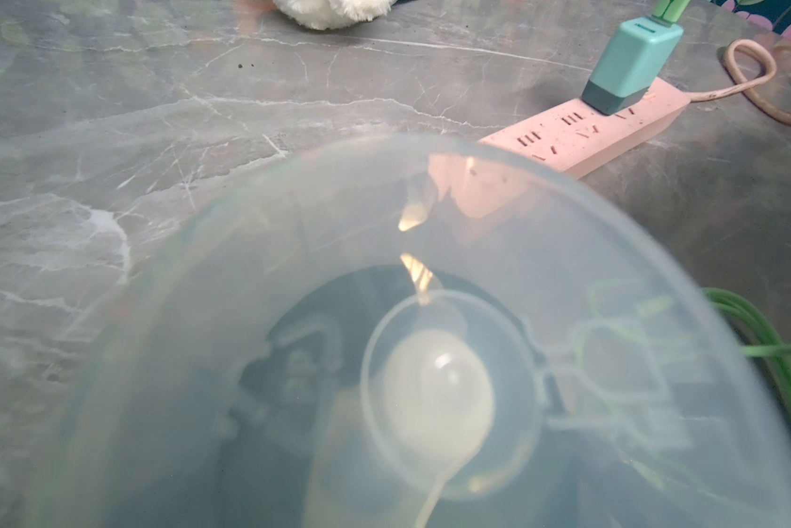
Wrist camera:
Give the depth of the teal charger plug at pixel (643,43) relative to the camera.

~18.9 centimeters

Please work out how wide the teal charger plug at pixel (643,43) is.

~3.7 centimeters

